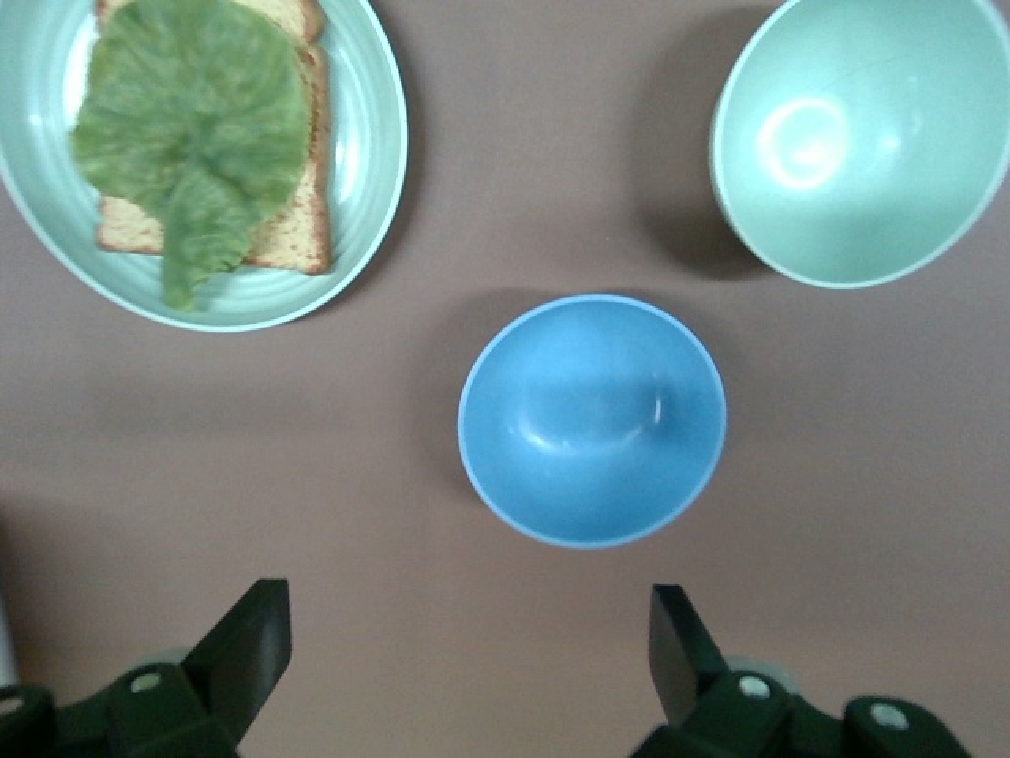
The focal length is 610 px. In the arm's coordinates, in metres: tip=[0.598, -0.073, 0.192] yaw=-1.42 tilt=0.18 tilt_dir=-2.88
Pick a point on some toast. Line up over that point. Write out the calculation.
Toast: at (289, 240)
Going straight down, the gripper lands at: (484, 421)
Offset right in the image ≈ -0.096 m
Offset up in the image ≈ 0.094 m
Image right, in the arm's axes = (cos(yaw), sin(yaw)) = (cos(-1.42), sin(-1.42)) = (0.150, -0.989)
Image up, in the arm's axes = (-sin(yaw), cos(yaw)) = (0.989, 0.150)
Move = offset right · image right + offset up · image up = -0.096 · (0.150, -0.989) + 0.094 · (0.989, 0.150) = (0.079, 0.109) m
New position = tip + move = (0.598, -0.073) + (0.079, 0.109) = (0.677, 0.036) m
Length of the move = √(0.079² + 0.109²) = 0.135 m
Lined up before moving (within 0.02 m)? 0.135 ≥ 0.02, so no
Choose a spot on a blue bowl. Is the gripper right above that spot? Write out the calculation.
Blue bowl: at (591, 430)
Going straight down, the gripper lands at: (484, 421)
Offset right in the image ≈ 0.061 m
Offset up in the image ≈ -0.016 m
Image right, in the arm's axes = (cos(yaw), sin(yaw)) = (cos(-1.42), sin(-1.42)) = (0.150, -0.989)
Image up, in the arm's axes = (-sin(yaw), cos(yaw)) = (0.989, 0.150)
Move = offset right · image right + offset up · image up = 0.061 · (0.150, -0.989) + (-0.016) · (0.989, 0.150) = (-0.007, -0.063) m
New position = tip + move = (0.598, -0.073) + (-0.007, -0.063) = (0.591, -0.136) m
Length of the move = √((-0.007)² + (-0.063)²) = 0.063 m
Lined up (within 0.02 m)? 0.063 ≥ 0.02, so no
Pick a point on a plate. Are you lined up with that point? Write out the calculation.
Plate: at (48, 38)
Going straight down, the gripper lands at: (484, 421)
Offset right in the image ≈ -0.204 m
Offset up in the image ≈ 0.190 m
Image right, in the arm's axes = (cos(yaw), sin(yaw)) = (cos(-1.42), sin(-1.42)) = (0.150, -0.989)
Image up, in the arm's axes = (-sin(yaw), cos(yaw)) = (0.989, 0.150)
Move = offset right · image right + offset up · image up = -0.204 · (0.150, -0.989) + 0.190 · (0.989, 0.150) = (0.157, 0.230) m
New position = tip + move = (0.598, -0.073) + (0.157, 0.230) = (0.755, 0.157) m
Length of the move = √(0.157² + 0.230²) = 0.278 m
Lined up (within 0.02 m)? 0.278 ≥ 0.02, so no
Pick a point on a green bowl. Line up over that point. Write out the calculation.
Green bowl: at (860, 125)
Going straight down, the gripper lands at: (484, 421)
Offset right in the image ≈ 0.195 m
Offset up in the image ≈ 0.147 m
Image right, in the arm's axes = (cos(yaw), sin(yaw)) = (cos(-1.42), sin(-1.42)) = (0.150, -0.989)
Image up, in the arm's axes = (-sin(yaw), cos(yaw)) = (0.989, 0.150)
Move = offset right · image right + offset up · image up = 0.195 · (0.150, -0.989) + 0.147 · (0.989, 0.150) = (0.175, -0.171) m
New position = tip + move = (0.598, -0.073) + (0.175, -0.171) = (0.773, -0.244) m
Length of the move = √(0.175² + (-0.171)²) = 0.245 m
Lined up before moving (within 0.02 m)? 0.245 ≥ 0.02, so no
